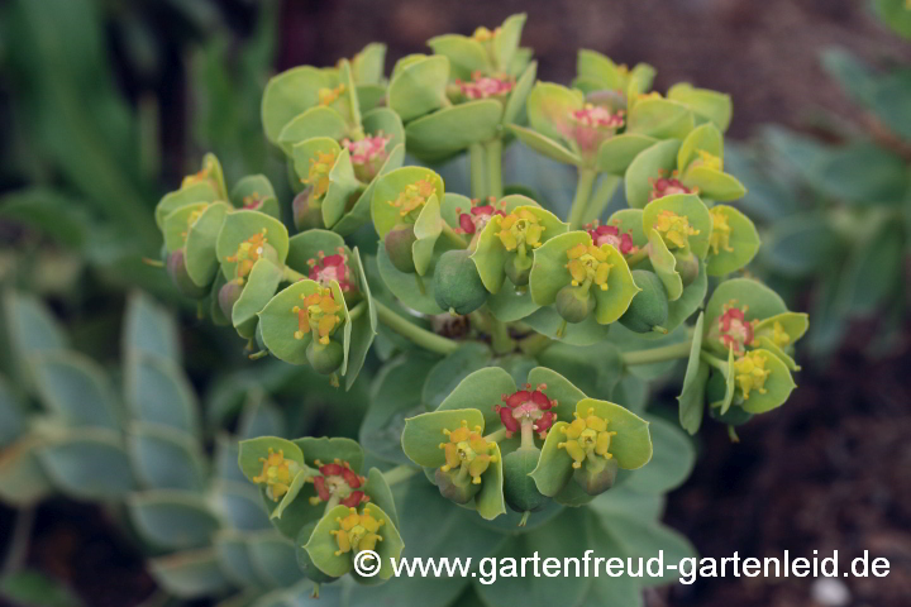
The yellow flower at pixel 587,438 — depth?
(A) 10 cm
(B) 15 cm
B
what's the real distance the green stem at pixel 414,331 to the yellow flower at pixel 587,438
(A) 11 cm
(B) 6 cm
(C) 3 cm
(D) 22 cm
C
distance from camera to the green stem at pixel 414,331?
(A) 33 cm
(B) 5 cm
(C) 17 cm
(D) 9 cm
C
